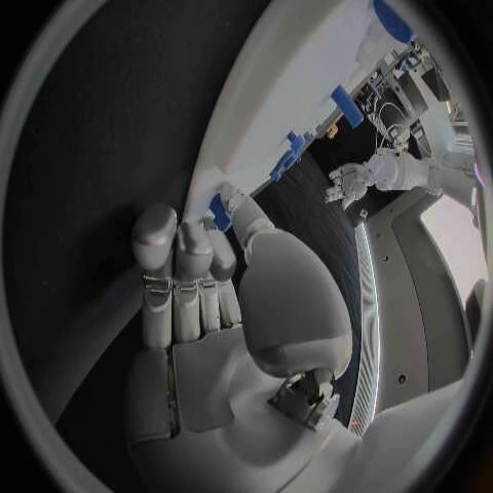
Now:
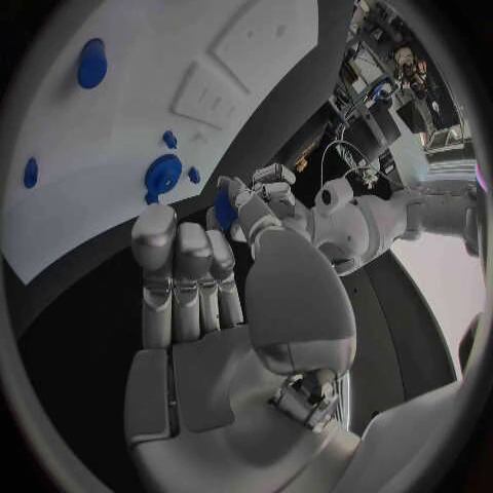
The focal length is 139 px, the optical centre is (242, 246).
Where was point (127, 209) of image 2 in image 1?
[261, 180]
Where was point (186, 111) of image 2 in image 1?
[320, 119]
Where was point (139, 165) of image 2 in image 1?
[285, 150]
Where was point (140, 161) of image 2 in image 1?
[287, 147]
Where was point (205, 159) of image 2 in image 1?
hidden
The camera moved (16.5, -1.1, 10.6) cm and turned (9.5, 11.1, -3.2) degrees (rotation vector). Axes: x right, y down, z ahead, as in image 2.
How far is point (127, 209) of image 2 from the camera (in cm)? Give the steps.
In image 1: (261, 180)
Lens distortion: too large to triangulate
Depth by eye ≈ 16.8 cm
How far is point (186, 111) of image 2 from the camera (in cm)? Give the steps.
In image 1: (320, 119)
Lens distortion: too large to triangulate
Depth by eye ≈ 12.1 cm
